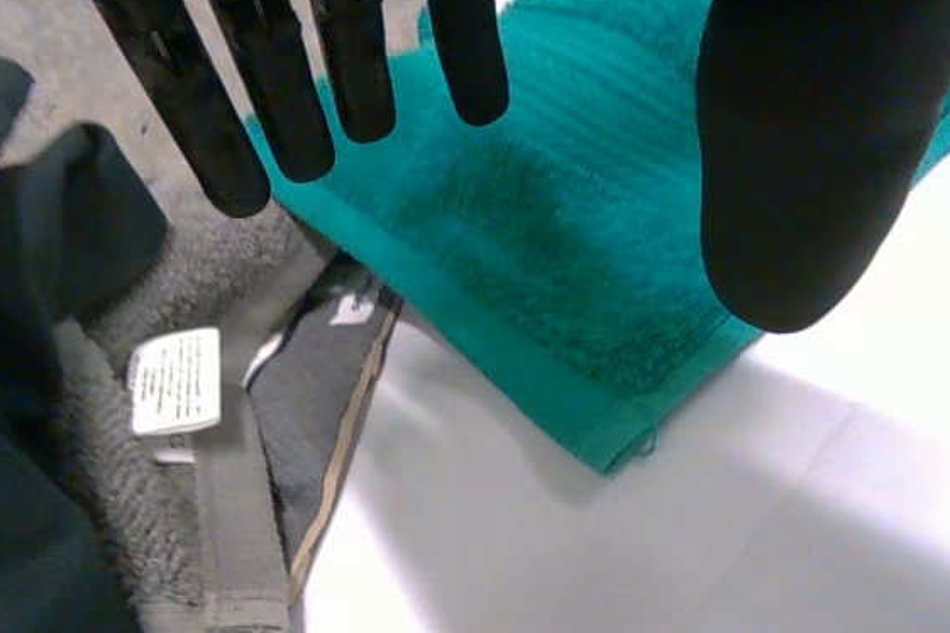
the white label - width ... 27 millimetres
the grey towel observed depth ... 169 millimetres
